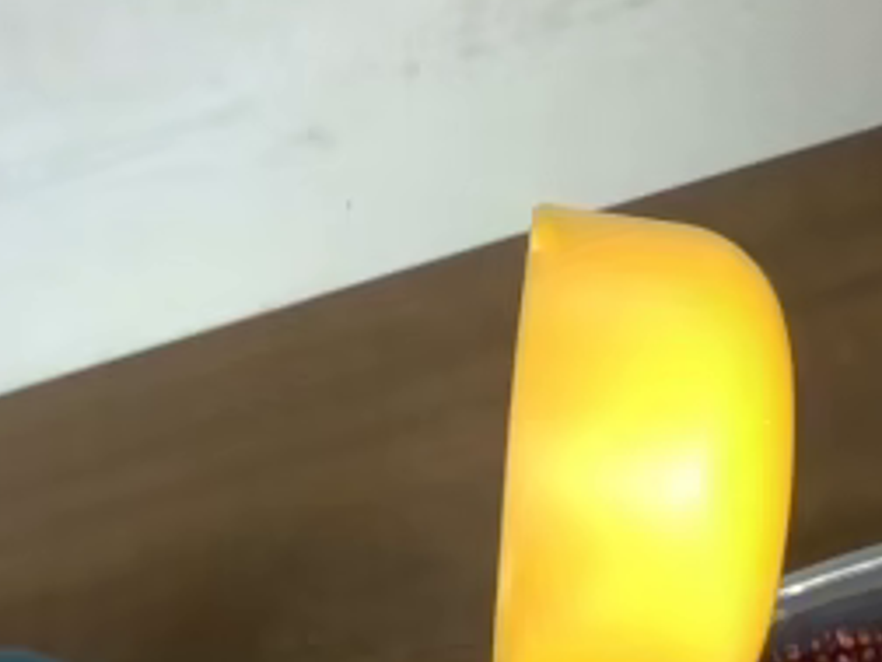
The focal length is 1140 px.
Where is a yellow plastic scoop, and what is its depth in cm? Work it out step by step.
Position in the image: (652, 404)
Edges: (502, 558), (774, 580)
Apparent size = √((774 - 502)² + (580 - 558)²) = 273 px
Real size ≈ 2.4 cm
Distance from the camera = focal length × real size / apparent size = 1140 × 2.4 / 273 = 10.0 cm
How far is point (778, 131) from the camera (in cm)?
60.1
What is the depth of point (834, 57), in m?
0.569
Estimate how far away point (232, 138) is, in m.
0.561
